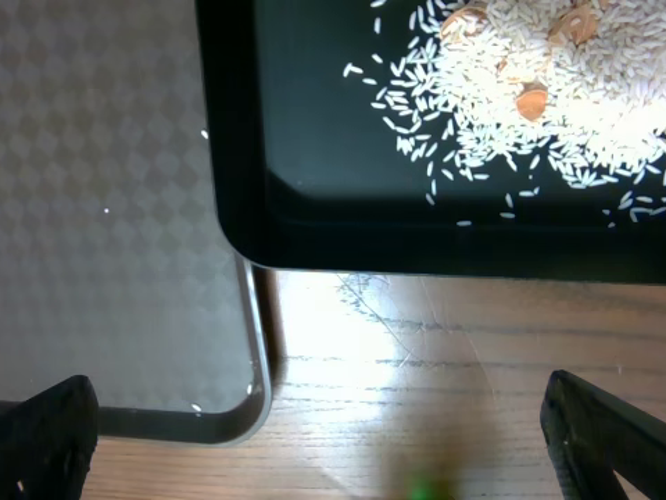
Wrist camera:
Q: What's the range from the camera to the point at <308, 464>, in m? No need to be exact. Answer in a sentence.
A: The camera sees the point at <308, 464> at a depth of 0.28 m.
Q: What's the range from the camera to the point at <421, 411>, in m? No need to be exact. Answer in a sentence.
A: The camera sees the point at <421, 411> at a depth of 0.26 m.
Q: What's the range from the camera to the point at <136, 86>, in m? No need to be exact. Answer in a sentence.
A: The camera sees the point at <136, 86> at a depth of 0.22 m.
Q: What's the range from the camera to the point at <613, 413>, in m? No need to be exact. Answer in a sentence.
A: The camera sees the point at <613, 413> at a depth of 0.08 m.
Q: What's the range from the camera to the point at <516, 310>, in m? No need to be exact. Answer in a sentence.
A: The camera sees the point at <516, 310> at a depth of 0.23 m.
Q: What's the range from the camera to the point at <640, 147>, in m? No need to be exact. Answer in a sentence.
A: The camera sees the point at <640, 147> at a depth of 0.19 m.
